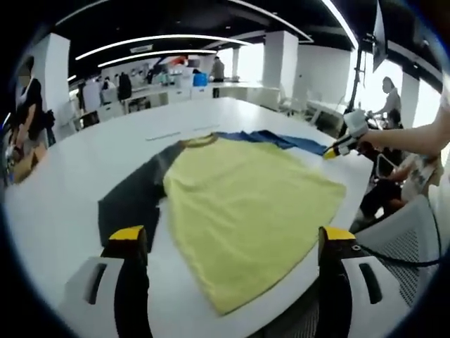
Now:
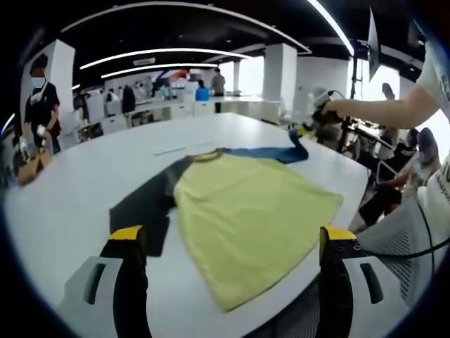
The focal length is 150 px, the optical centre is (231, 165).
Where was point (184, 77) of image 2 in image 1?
[182, 63]
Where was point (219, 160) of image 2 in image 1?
[213, 145]
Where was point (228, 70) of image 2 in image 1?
[228, 56]
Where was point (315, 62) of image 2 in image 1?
[317, 51]
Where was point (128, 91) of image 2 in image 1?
[124, 78]
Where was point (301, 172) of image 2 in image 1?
[301, 158]
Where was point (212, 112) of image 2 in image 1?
[210, 97]
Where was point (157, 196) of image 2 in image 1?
[147, 185]
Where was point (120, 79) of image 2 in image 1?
[117, 67]
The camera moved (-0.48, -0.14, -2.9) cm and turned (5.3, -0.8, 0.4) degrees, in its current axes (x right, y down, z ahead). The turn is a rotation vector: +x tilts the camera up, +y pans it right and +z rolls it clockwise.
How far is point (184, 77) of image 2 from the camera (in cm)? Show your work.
In image 1: (182, 63)
Lens distortion: too large to triangulate
Estimated depth ~ 535.0 cm
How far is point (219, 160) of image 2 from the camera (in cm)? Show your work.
In image 1: (213, 145)
Lens distortion: small
Without the rotation = (213, 145) rotated by (-5.3, 0.8, -0.4) degrees = (215, 159)
Shift in x = 215 - 219 = -4 px, too small to triangulate
Estimated depth ~ 46.6 cm
